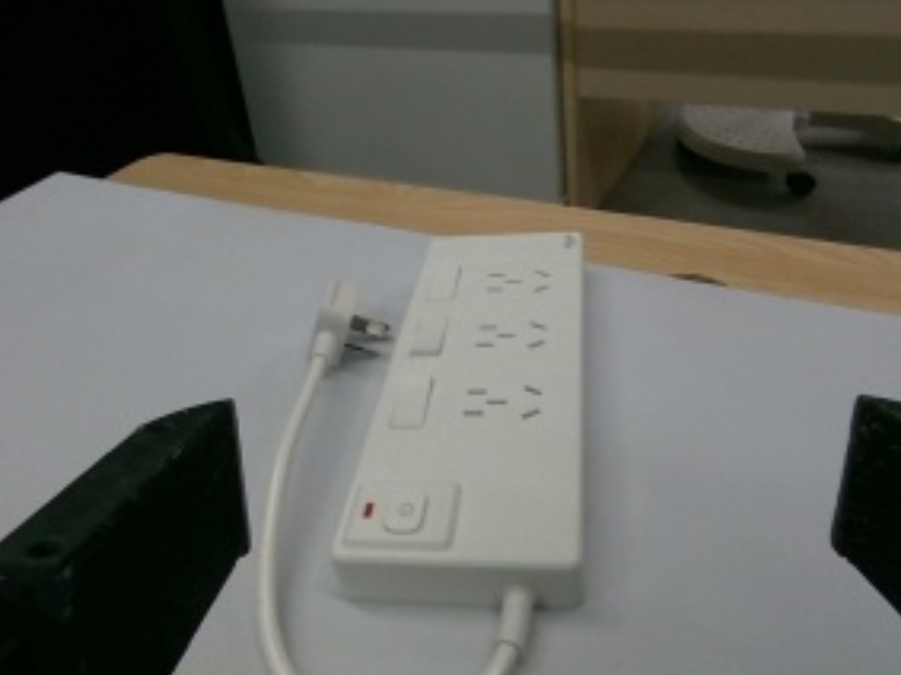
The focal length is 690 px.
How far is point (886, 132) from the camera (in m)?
1.807
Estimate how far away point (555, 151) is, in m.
1.569
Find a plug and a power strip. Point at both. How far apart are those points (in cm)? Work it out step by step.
Plug: at (342, 326), depth: about 33.2 cm
Power strip: at (463, 511), depth: about 24.3 cm
Gap across the image: about 9.4 cm
Depth gap = 33.2 - 24.3 = 8.9 cm
Straight-line distance = sqrt(gap across the image^2 + depth gap^2) = sqrt(9.4^2 + 8.9^2) = 12.9 cm
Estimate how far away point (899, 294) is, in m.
0.382
